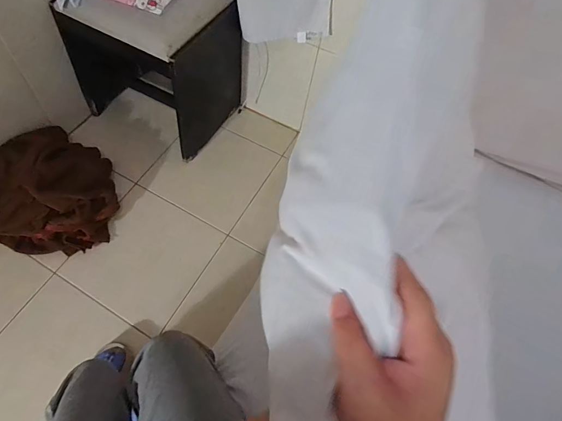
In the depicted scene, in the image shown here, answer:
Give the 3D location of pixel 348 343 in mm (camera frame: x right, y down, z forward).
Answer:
(37, 74, 223)

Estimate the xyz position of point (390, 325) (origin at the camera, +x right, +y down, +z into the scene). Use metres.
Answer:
(0.057, 0.061, 0.213)

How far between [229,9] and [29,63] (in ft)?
2.274

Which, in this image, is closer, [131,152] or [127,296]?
[127,296]

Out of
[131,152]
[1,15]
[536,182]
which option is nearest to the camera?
[536,182]

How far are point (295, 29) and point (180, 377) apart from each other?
1.013 m

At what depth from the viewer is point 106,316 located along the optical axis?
1.110 m

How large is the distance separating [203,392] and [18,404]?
0.786 metres

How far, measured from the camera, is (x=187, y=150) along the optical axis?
1338 millimetres

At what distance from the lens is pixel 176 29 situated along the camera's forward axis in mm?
1018

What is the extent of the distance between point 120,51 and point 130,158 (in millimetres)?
400

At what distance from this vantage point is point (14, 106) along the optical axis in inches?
46.42

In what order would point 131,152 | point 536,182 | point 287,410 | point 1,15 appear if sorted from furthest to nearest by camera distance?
1. point 131,152
2. point 1,15
3. point 536,182
4. point 287,410

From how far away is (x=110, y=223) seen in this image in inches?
48.39

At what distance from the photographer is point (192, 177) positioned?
4.267ft

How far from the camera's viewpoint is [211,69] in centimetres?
119.8

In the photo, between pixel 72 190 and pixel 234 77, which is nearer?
pixel 72 190

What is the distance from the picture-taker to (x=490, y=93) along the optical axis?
2.498ft

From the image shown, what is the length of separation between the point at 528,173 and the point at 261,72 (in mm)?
898

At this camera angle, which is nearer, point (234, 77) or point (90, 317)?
point (90, 317)

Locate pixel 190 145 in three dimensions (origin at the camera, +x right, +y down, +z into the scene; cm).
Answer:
(-33.2, -23.5, 133.6)

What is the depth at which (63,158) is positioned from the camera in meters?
1.141

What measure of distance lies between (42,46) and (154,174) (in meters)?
0.568
